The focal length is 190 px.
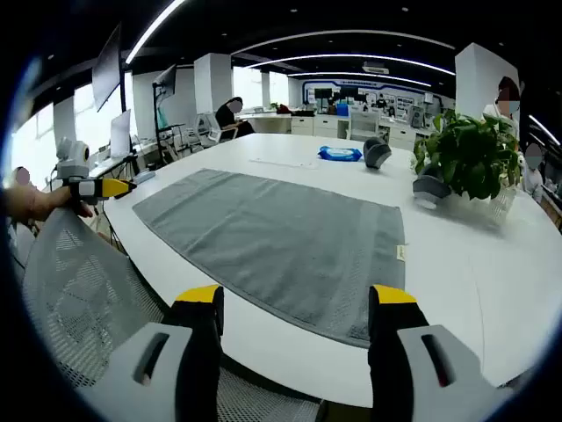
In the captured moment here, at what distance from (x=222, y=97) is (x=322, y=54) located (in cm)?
317.7

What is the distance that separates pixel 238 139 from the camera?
1192 mm

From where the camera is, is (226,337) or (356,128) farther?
(356,128)

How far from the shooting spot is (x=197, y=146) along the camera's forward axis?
3692mm

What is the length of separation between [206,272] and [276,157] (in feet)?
1.930

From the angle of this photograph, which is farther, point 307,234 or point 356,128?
point 356,128

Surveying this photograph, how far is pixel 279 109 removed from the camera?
3.749 meters

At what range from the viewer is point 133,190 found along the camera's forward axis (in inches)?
22.01

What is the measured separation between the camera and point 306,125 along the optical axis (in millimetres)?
2845

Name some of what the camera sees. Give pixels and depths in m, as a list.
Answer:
- small tag (400,253): 0.279 m

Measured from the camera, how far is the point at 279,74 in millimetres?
5749

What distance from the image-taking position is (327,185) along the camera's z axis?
0.519 m

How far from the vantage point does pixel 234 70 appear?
14.479ft

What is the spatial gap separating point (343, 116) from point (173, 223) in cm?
353.3

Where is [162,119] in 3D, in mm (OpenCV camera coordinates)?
(-1405, -943, 1508)

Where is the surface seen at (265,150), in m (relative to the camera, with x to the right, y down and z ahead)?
(-0.120, -0.265, 0.869)

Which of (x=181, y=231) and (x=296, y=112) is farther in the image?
(x=296, y=112)

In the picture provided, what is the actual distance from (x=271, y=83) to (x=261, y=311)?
707.8cm
